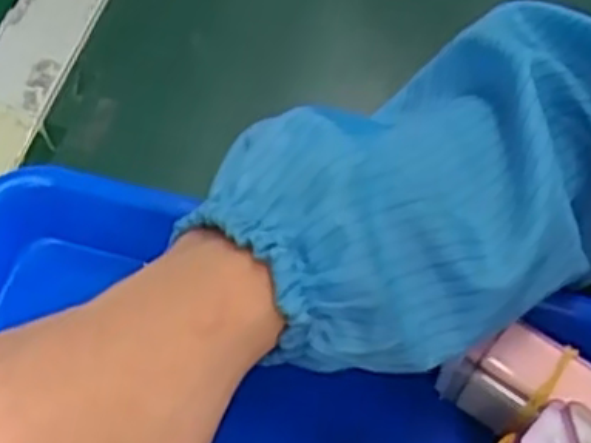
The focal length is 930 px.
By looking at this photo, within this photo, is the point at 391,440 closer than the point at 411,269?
No

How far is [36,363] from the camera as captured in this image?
0.868 feet

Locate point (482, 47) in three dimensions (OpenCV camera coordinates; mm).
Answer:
(71, -67, 371)

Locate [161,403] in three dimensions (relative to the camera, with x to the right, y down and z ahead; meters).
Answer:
(-0.038, 0.052, 0.261)

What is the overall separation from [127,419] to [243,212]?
7.8cm

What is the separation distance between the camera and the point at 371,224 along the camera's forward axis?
295mm

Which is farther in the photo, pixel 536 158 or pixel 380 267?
pixel 536 158

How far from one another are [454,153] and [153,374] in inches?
5.51

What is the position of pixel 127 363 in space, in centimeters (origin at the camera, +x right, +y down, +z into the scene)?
(-4.8, 4.1, 26.4)

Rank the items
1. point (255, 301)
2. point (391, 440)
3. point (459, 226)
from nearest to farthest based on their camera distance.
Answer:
point (255, 301) < point (459, 226) < point (391, 440)

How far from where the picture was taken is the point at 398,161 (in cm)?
31.7

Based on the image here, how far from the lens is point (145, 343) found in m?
0.269

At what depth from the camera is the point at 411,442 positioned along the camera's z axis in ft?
1.143

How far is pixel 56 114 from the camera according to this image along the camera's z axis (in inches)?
16.66

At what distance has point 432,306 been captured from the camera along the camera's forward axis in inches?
12.04

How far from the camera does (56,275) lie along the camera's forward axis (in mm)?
370

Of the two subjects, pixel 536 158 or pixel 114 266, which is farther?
pixel 114 266

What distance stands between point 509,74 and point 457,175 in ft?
0.144

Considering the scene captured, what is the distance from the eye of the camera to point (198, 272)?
28.4 cm

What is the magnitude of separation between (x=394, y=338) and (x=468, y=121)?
10.2cm

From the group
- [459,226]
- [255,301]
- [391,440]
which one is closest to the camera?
[255,301]

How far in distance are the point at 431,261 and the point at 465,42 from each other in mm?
117

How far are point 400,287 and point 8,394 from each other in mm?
128
